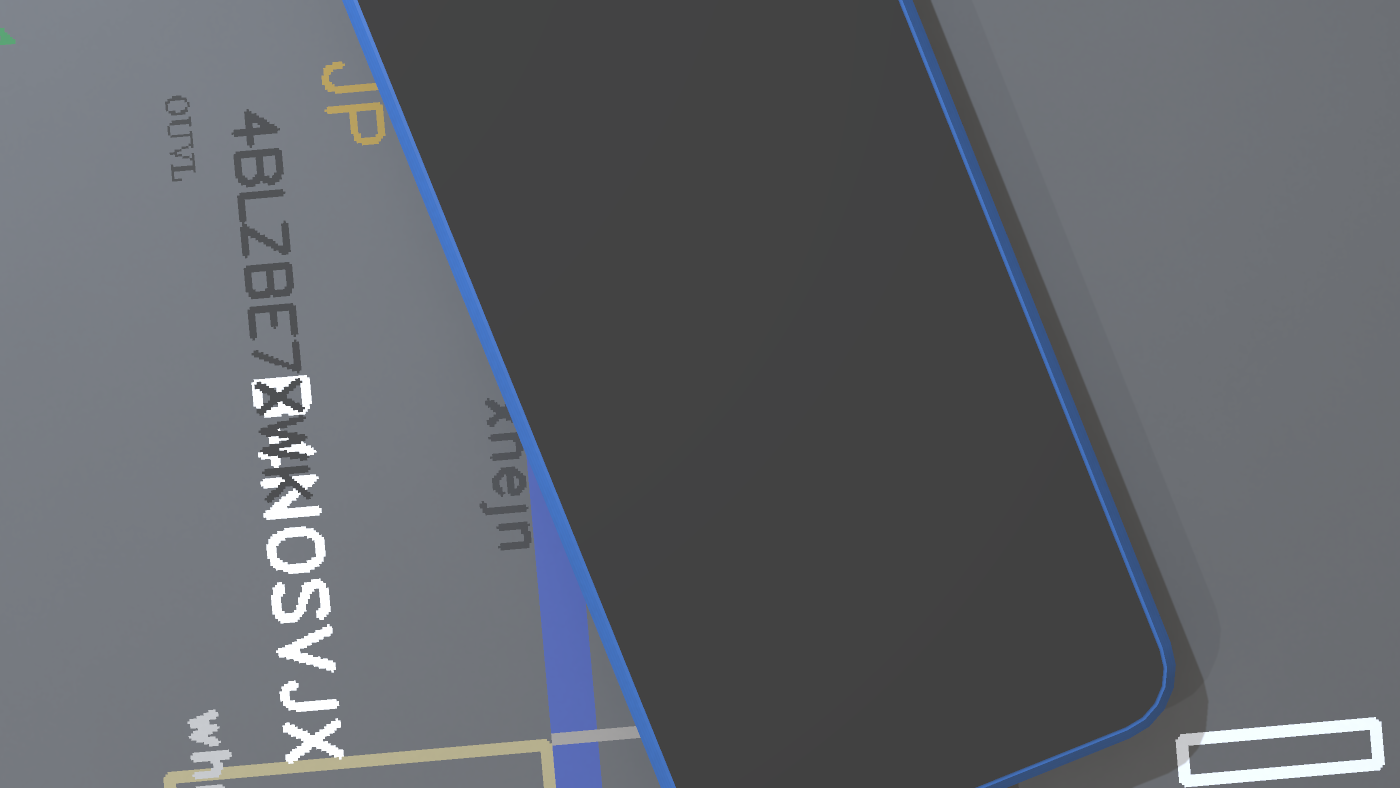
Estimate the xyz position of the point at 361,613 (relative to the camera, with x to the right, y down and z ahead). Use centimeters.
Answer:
(-4.5, 2.9, 23.7)

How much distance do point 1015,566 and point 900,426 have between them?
2.3cm

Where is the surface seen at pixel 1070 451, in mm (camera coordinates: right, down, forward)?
(48, 7, 228)

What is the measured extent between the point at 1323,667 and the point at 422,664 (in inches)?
4.73

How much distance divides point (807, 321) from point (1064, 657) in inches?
2.14

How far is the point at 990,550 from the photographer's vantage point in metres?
0.228

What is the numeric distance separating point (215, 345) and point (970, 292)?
0.100m

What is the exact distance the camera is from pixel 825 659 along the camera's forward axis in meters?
0.229

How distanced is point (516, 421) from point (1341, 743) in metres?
0.118

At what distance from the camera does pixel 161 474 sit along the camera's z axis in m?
0.237

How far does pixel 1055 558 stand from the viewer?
228mm

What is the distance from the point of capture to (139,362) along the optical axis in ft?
0.776

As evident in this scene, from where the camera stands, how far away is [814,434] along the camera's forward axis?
228 millimetres

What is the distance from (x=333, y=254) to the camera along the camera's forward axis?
0.775ft

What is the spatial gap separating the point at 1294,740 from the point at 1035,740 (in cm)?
3.7

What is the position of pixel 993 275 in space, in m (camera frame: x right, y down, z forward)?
(0.038, -0.015, 0.228)

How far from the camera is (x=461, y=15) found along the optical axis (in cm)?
22.8

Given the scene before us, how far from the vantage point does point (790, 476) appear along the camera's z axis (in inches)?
8.99
